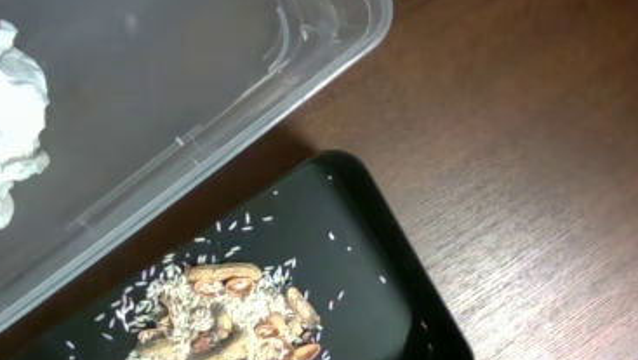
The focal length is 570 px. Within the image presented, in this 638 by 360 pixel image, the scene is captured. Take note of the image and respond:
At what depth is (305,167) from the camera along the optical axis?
14.43 inches

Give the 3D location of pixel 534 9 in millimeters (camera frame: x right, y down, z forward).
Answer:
(145, -114, 402)

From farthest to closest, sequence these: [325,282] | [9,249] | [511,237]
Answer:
[511,237] → [325,282] → [9,249]

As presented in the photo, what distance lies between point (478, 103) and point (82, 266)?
0.279 m

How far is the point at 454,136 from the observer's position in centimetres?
39.6

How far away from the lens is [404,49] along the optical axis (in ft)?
1.253

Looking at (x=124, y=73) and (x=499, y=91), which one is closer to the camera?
(x=124, y=73)

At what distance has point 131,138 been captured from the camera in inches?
13.44

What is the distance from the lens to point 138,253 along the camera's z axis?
35.0cm

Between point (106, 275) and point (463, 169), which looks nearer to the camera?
point (106, 275)

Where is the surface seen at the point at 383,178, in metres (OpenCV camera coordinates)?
(0.043, -0.001, 0.387)

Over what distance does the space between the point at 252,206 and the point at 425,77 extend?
14.3 cm

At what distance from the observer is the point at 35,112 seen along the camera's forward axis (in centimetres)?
29.4

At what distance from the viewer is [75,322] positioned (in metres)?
0.343

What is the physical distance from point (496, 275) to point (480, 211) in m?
0.050

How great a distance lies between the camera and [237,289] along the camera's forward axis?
364mm

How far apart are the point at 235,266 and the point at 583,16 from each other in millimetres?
294

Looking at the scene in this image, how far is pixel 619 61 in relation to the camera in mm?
422

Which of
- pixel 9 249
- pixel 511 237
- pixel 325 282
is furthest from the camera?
pixel 511 237

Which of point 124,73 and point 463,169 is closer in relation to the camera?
point 124,73

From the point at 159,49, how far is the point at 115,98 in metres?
0.040

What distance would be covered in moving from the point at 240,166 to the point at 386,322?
0.490 ft

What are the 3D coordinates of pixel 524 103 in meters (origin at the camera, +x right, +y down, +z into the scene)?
(0.141, -0.052, 0.406)
